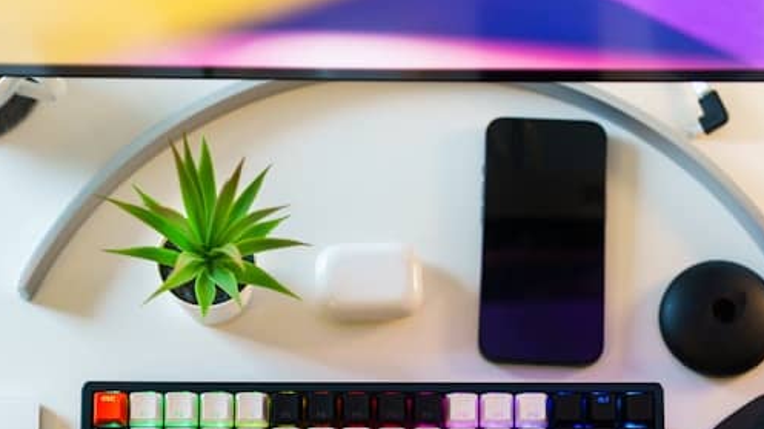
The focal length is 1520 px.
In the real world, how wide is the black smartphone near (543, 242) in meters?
I'd estimate 0.069 meters.
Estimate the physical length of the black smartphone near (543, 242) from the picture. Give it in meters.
I'd put the black smartphone near (543, 242) at 0.140 meters.
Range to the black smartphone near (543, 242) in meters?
Approximately 0.881 meters.
